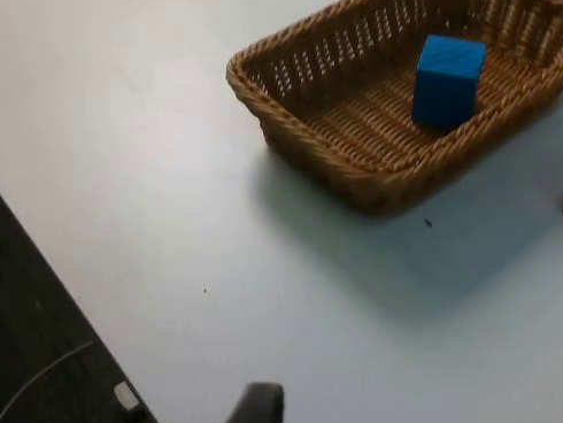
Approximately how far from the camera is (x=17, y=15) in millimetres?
752

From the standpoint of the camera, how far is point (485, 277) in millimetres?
499

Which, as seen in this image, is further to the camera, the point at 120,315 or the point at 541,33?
the point at 541,33

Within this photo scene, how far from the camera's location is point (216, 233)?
53.7cm

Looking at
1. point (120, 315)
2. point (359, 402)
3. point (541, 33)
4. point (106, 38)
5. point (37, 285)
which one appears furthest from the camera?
point (37, 285)

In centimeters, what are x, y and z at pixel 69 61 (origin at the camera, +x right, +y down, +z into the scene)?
(-20.3, -14.3, 69.5)

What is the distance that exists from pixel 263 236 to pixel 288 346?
10.1 cm

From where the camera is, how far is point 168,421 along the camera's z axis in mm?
434

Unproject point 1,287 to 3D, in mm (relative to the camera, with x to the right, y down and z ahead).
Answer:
(-572, 158, 1467)

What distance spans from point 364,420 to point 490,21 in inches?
16.64

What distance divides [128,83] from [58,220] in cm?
17.2

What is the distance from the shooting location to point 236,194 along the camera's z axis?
565mm

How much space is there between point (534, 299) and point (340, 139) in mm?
205

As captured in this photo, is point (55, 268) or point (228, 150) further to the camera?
point (228, 150)

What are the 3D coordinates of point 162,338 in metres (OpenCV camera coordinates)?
(-0.080, 0.086, 0.475)

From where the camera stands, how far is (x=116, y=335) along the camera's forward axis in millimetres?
479

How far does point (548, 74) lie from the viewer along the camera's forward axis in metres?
0.55

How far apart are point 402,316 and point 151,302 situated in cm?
17.7

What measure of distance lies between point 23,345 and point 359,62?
1.00 m

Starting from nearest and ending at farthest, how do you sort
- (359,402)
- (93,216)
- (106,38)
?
(359,402), (93,216), (106,38)

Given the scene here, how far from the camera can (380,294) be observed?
1.614 feet

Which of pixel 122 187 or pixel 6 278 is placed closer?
pixel 122 187

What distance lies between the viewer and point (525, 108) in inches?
21.92
